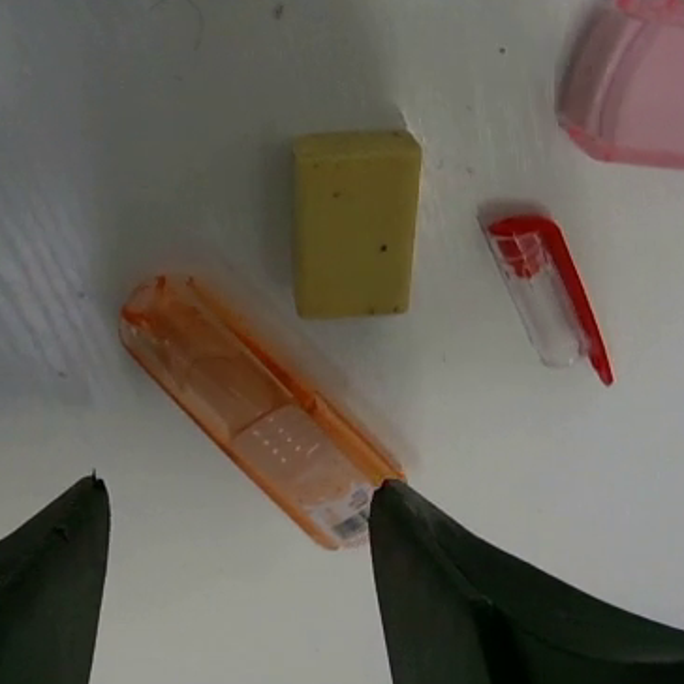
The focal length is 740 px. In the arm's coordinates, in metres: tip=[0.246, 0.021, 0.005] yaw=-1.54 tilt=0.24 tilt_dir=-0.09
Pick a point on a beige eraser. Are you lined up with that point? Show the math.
Beige eraser: at (357, 179)
Where the gripper would land: (236, 439)
Offset right in the picture: about 0.022 m
Offset up in the picture: about 0.059 m
Picture right, in the arm's axes = (cos(yaw), sin(yaw)) = (cos(-1.54), sin(-1.54)) = (0.031, -1.000)
Picture up, in the arm's axes = (-sin(yaw), cos(yaw)) = (1.000, 0.031)
Move = offset right * picture right + offset up * picture up = 0.022 * (0.031, -1.000) + 0.059 * (1.000, 0.031) = (0.060, -0.020) m
Target = tip + move = (0.246, 0.021) + (0.060, -0.020) = (0.306, 0.001) m
Distance to move = sqrt(0.060^2 + (-0.020)^2) = 0.063 m
Lined up (within 0.02 m)? 0.063 >= 0.02, so no
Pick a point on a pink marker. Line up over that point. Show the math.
Pink marker: at (679, 81)
Where the gripper would land: (236, 439)
Offset right in the picture: about 0.076 m
Offset up in the picture: about 0.075 m
Picture right, in the arm's axes = (cos(yaw), sin(yaw)) = (cos(-1.54), sin(-1.54)) = (0.031, -1.000)
Picture up, in the arm's axes = (-sin(yaw), cos(yaw)) = (1.000, 0.031)
Move = offset right * picture right + offset up * picture up = 0.076 * (0.031, -1.000) + 0.075 * (1.000, 0.031) = (0.077, -0.074) m
Target = tip + move = (0.246, 0.021) + (0.077, -0.074) = (0.323, -0.053) m
Distance to move = sqrt(0.077^2 + (-0.074)^2) = 0.107 m
Lined up before moving (within 0.02 m)? 0.107 >= 0.02, so no
